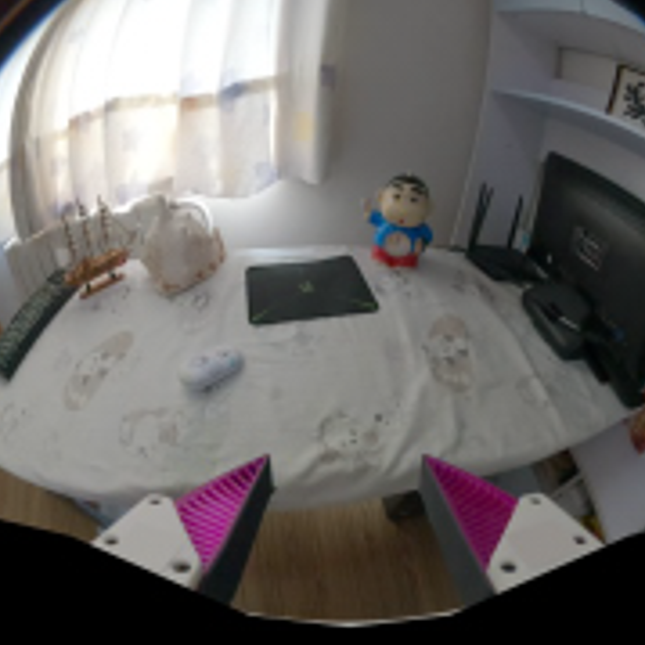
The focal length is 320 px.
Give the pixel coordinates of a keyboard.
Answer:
[34, 318]

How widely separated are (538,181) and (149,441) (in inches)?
53.07

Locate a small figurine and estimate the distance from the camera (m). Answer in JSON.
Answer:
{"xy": [401, 225], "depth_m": 0.651}

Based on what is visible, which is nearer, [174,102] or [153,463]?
[153,463]

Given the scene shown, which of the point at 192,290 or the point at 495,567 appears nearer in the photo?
the point at 495,567

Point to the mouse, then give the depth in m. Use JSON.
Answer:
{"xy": [214, 369], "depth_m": 0.443}

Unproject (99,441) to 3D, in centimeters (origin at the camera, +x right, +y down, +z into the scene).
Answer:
(-33.0, 16.3, 34.3)

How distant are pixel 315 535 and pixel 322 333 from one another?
83.9cm

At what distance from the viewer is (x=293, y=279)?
26.45 inches

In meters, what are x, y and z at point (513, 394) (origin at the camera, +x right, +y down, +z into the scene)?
(0.325, 0.120, 0.458)

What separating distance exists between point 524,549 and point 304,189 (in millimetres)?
985

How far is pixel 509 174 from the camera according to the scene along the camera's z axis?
34.11 inches

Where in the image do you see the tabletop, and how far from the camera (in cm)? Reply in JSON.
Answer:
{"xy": [344, 390], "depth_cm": 45.6}

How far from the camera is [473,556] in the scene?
0.063m

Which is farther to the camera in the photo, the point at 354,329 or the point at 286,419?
the point at 354,329

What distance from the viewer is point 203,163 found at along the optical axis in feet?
2.421

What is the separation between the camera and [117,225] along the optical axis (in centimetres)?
59.1

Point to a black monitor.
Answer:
[617,272]

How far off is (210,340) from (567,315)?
0.711 metres

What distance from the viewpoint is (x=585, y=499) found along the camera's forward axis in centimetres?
47.4

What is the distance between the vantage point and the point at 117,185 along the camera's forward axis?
0.703 m

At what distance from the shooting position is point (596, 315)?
0.484 m
